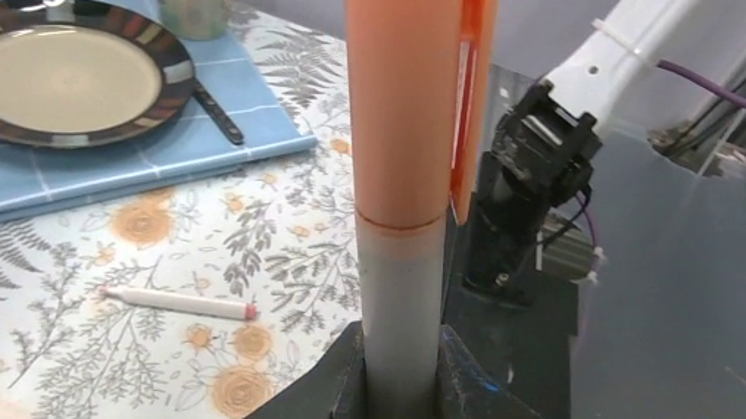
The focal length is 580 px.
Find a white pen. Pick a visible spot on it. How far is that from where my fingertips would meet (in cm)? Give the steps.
Where the fingertips would meet: at (401, 335), depth ≈ 14.9 cm
White pen: at (144, 297), depth ≈ 42.1 cm
Forward = object depth - fingertip depth = 42.1 - 14.9 = 27.2 cm
Right of the fingertips ≈ -19.0 cm
Down from the fingertips ≈ 0.6 cm
Distance = √(forward² + right² + down²) = √(27.2² + (-19.0)² + 0.6²) = 33.2 cm
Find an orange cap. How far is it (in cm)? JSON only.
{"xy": [420, 2], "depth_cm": 6.8}
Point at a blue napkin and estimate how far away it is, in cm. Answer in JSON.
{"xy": [3, 180], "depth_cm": 45.2}
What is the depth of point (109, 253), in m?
0.44
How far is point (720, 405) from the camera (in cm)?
52.7
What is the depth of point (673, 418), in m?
0.50
